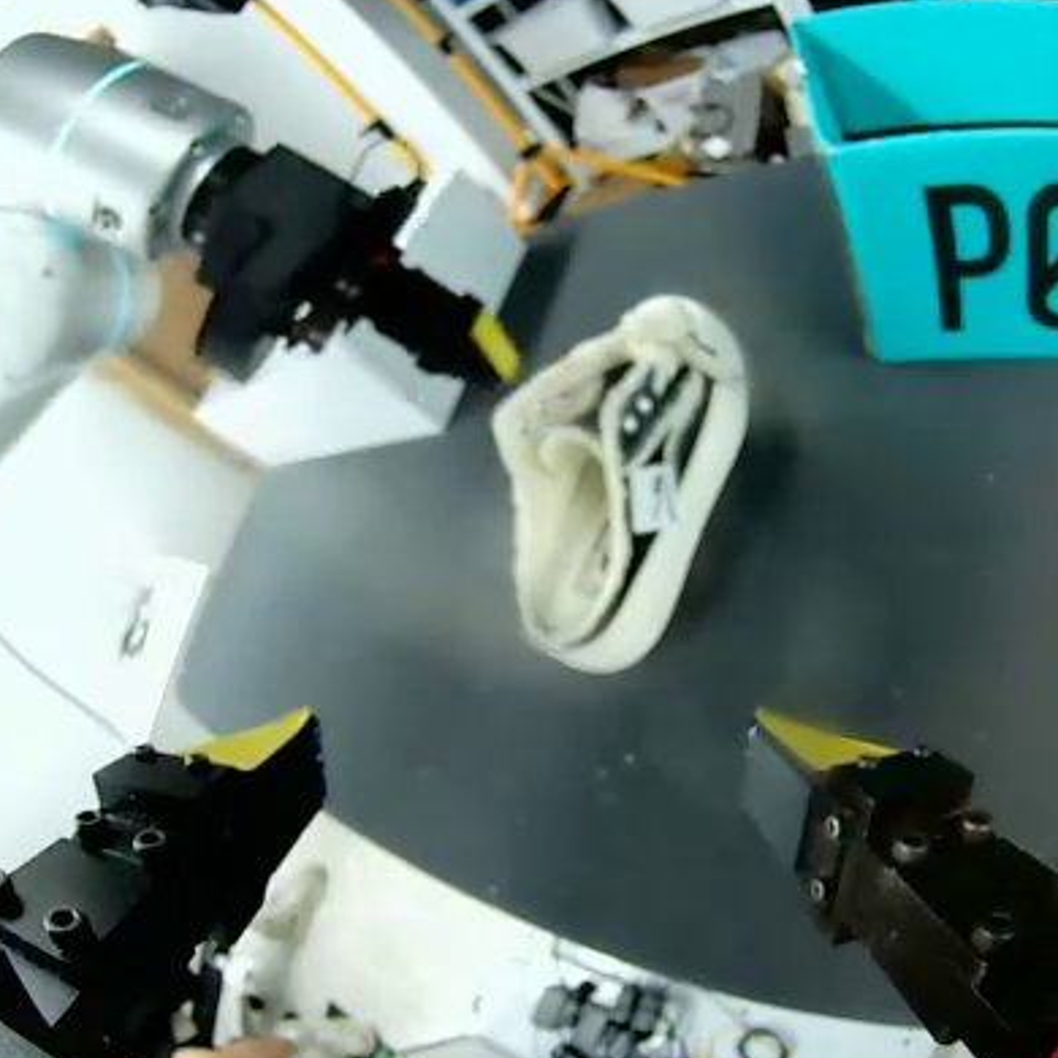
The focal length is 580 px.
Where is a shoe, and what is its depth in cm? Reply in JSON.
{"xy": [619, 443], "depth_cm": 29.1}
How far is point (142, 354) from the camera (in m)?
1.17
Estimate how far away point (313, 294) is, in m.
0.24
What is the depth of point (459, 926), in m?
1.02
